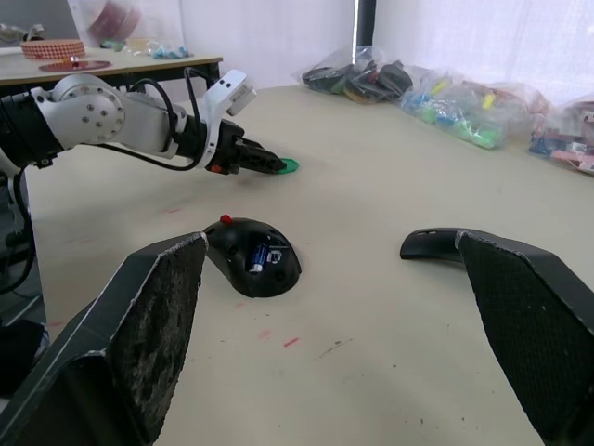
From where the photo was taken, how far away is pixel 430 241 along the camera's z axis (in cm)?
31.5

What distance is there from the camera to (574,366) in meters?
0.06

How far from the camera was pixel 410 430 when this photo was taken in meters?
0.19

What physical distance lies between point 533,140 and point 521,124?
0.03m

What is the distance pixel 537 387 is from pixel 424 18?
1.03m

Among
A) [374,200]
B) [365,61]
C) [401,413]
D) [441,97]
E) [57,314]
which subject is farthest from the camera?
[365,61]

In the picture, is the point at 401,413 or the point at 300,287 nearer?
the point at 401,413

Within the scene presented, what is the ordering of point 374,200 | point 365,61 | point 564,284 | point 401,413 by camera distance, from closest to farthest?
point 564,284, point 401,413, point 374,200, point 365,61

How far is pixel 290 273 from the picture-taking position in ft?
0.96

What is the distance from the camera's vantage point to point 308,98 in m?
0.85

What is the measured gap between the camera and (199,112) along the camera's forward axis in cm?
40.4

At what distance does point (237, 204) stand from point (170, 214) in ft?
0.24

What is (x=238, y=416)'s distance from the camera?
202 millimetres

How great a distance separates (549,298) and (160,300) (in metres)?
0.07

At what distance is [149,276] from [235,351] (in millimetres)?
191

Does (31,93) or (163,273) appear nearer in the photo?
(163,273)

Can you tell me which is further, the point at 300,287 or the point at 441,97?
the point at 441,97

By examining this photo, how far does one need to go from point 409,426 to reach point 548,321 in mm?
160

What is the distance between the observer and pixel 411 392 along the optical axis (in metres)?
0.21

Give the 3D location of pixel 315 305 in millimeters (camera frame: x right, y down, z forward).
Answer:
(16, 65, 276)

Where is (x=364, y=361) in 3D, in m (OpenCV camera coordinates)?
(0.046, 0.091, 0.231)

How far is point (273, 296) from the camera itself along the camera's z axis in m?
0.28

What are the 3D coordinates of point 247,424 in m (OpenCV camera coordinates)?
(-0.026, 0.113, 0.198)
